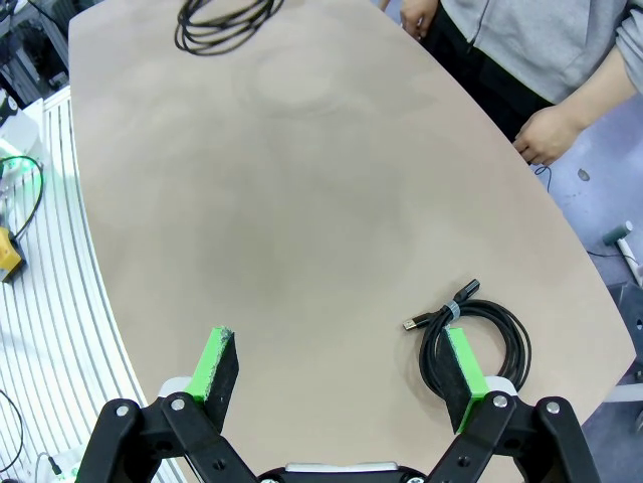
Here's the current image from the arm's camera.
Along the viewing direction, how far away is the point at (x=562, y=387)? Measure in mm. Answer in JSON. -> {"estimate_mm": 363}
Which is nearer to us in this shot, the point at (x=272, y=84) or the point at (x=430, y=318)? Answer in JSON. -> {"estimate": "point at (x=430, y=318)"}
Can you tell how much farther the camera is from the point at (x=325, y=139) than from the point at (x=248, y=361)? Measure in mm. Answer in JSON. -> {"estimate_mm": 100}
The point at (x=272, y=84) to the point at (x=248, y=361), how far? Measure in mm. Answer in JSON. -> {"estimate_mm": 394}
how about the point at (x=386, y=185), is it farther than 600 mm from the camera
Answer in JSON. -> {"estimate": false}
